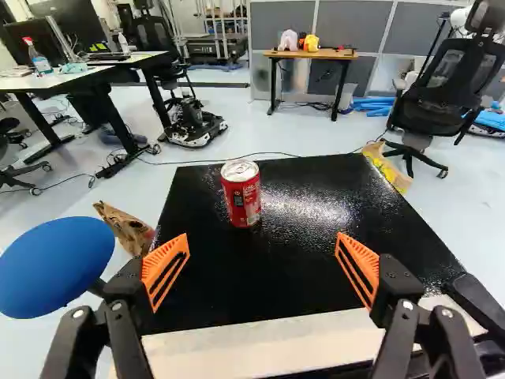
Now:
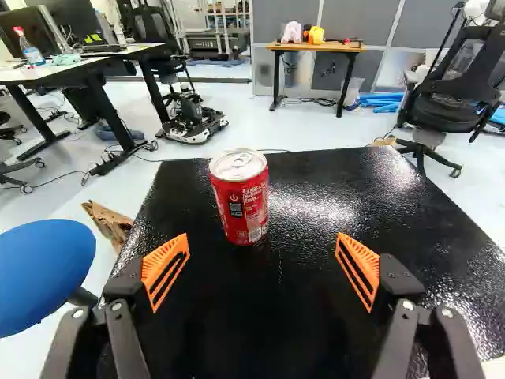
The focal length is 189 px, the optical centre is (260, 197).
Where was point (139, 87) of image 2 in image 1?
[140, 90]
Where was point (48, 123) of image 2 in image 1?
[53, 127]
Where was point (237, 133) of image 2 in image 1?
[236, 136]
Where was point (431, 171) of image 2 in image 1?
[419, 172]
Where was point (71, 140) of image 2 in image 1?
[76, 144]
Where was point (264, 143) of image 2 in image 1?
[262, 146]
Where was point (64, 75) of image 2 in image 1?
[72, 84]
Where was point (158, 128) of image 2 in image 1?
[160, 132]
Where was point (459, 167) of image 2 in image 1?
[446, 168]
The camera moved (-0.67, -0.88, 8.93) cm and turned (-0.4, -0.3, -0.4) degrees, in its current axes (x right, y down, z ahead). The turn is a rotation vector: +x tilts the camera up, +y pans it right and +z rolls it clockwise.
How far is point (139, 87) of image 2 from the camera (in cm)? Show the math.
In image 1: (140, 90)
Lens distortion: small
Corrected for the turn = (140, 90) rotated by (0.4, 0.3, 0.4) degrees = (142, 88)
Disparity in x = 142 - 139 = 3 px, too small to triangulate
Estimated depth ≈ 342.7 cm
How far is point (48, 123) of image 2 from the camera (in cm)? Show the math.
In image 1: (53, 127)
Lens distortion: too large to triangulate
Estimated depth ≈ 242.3 cm
